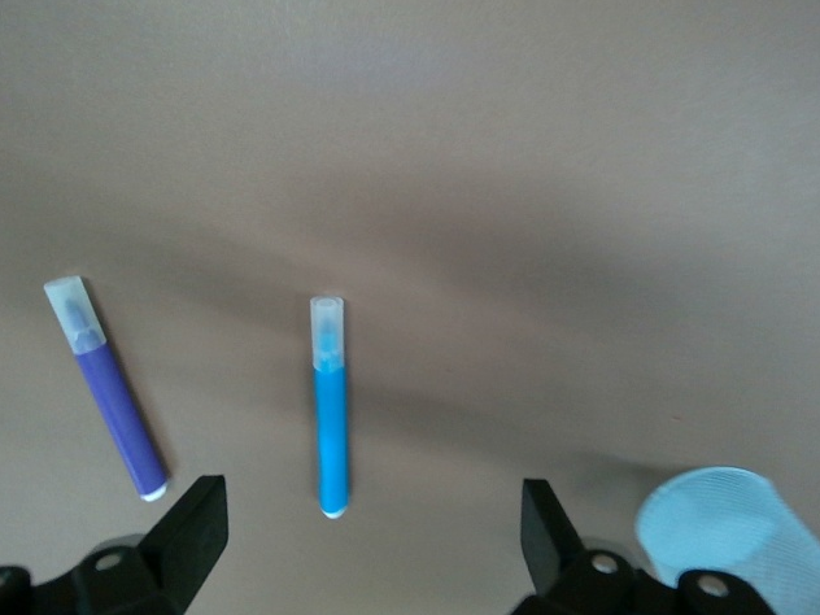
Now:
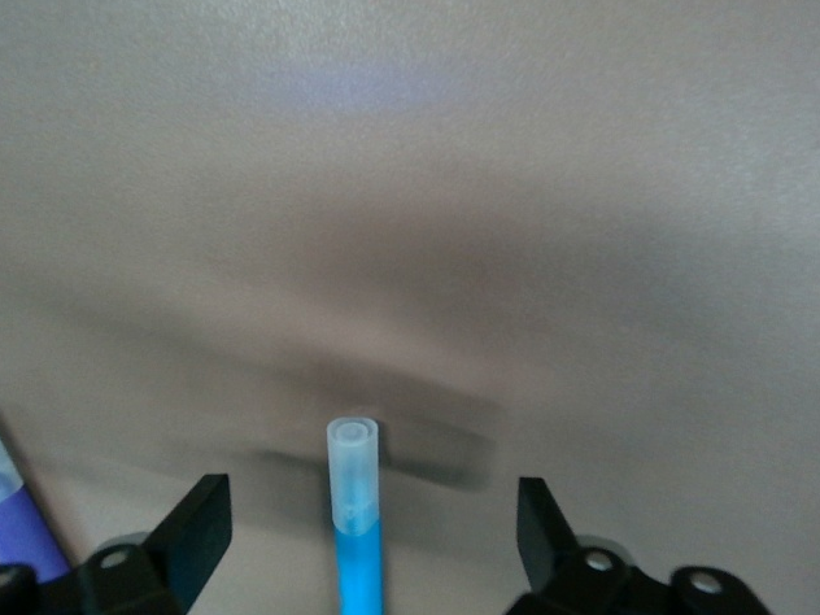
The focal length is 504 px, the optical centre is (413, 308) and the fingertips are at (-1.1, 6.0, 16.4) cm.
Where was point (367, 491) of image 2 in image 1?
[336, 343]
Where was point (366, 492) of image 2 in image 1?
[335, 344]
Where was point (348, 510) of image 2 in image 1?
[323, 355]
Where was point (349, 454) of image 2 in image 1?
[325, 317]
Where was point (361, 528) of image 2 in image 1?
[331, 367]
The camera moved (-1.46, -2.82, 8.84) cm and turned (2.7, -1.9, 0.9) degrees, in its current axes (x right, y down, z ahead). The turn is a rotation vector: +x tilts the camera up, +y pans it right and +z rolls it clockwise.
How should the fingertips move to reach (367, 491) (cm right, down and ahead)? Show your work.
In image 1: (336, 343)
Lens distortion: small
Without the rotation = (336, 343) rotated by (-2.7, 1.9, -0.9) degrees = (353, 368)
Disparity in y = 368 - 491 = -123 px
Pixels from centre = 368 - 308 = 60 px
Depth = (focal length · move down - pixels from centre · move ahead) / disparity = (504 · (-2.82) - 60 · 8.84) / (-123) = (-1421.28 - 530.4) / (-123) = -1951.68 / (-123) = 15.9 cm
Right of the camera = (x - centre x) · depth / focal length = (367 - 413) · 15.9 / 504 = -1.5 cm
Down from the camera = (y - centre y) · depth / focal length = (491 - 308) · 15.9 / 504 = 5.8 cm
Offset = (right, down, depth) - fingertips = (-1.5, 5.8, 15.9) - (-1.1, 6.0, 16.4) = (-0.4, -0.2, -0.5) cm
Between the fingers? yes
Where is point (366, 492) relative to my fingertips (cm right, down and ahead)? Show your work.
In image 1: (335, 344)
Lens distortion: small
Without the rotation = (335, 344) rotated by (-2.7, 1.9, -0.9) degrees = (352, 369)
Disparity in y = 369 - 492 = -123 px
Pixels from centre = 369 - 308 = 61 px
Depth = (focal length · move down - pixels from centre · move ahead) / disparity = (504 · (-2.82) - 61 · 8.84) / (-123) = (-1421.28 - 539.24) / (-123) = -1960.52 / (-123) = 15.9 cm
Right of the camera = (x - centre x) · depth / focal length = (366 - 413) · 15.9 / 504 = -1.5 cm
Down from the camera = (y - centre y) · depth / focal length = (492 - 308) · 15.9 / 504 = 5.8 cm
Offset = (right, down, depth) - fingertips = (-1.5, 5.8, 15.9) - (-1.1, 6.0, 16.4) = (-0.4, -0.2, -0.5) cm
Between the fingers? yes
